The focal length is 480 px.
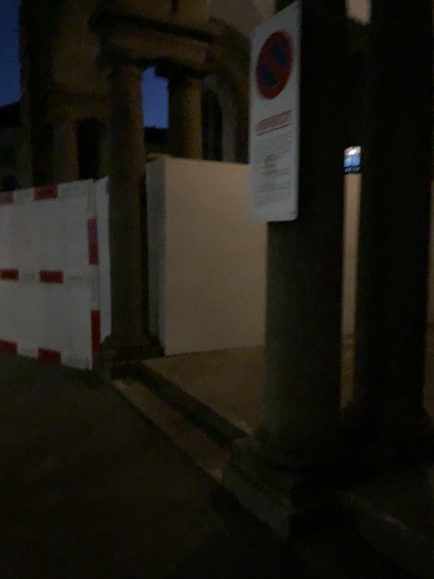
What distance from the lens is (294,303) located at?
96.2 inches

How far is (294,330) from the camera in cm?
245

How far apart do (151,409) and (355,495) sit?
2098mm

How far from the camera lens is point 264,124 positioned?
248cm

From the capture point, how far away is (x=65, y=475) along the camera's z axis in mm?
3039

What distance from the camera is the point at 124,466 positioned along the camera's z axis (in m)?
3.13

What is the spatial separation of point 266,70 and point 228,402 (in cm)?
243

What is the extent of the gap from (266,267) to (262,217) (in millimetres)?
263

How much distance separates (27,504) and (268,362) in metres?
1.58

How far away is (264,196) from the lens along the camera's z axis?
8.11ft

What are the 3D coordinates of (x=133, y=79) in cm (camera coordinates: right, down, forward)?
(-85, -210, 497)

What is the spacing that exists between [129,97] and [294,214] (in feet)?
10.7

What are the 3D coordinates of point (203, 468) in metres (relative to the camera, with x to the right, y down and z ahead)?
(-0.08, 1.18, 3.07)

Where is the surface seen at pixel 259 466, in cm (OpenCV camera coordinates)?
(24, 98, 258)

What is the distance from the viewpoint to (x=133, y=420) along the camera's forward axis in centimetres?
388

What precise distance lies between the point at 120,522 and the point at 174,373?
2.22 meters

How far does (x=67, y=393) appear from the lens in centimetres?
458

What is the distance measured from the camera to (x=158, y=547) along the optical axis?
2305 millimetres
